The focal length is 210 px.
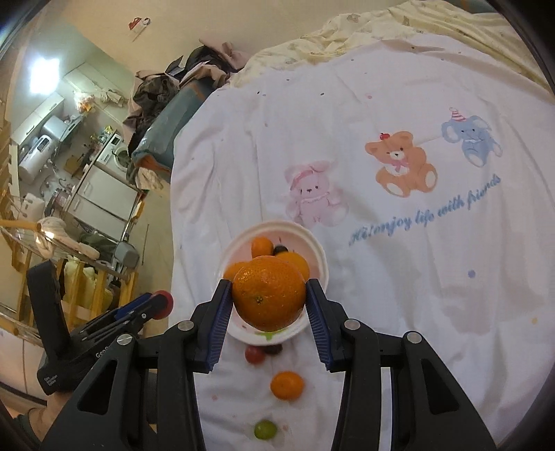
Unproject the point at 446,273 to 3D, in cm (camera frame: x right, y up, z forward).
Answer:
(21.7, -5.1, 19.2)

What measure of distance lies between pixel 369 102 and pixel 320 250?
1.125 feet

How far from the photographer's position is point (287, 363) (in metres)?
0.258

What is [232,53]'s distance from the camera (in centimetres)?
96.1

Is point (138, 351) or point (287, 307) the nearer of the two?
point (138, 351)

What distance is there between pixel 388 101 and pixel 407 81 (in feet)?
0.346

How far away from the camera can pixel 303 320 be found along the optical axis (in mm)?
260

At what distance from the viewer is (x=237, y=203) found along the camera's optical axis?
0.434 m

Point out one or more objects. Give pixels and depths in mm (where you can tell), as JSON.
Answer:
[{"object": "small red fruit", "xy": [254, 354], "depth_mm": 268}, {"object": "green grape", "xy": [265, 429]}, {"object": "plate", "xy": [321, 257], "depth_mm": 288}]

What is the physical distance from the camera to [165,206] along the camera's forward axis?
5.863ft

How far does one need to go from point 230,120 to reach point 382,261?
1.945ft

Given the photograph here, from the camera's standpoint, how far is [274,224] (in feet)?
1.161

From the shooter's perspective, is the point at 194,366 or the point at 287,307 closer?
the point at 194,366

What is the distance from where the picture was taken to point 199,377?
28.6 cm

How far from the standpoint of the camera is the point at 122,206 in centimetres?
216.5

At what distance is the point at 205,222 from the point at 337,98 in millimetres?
422

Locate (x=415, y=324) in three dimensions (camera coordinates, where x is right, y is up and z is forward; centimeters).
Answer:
(17.2, -10.9, 19.1)

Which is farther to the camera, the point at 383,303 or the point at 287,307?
the point at 383,303
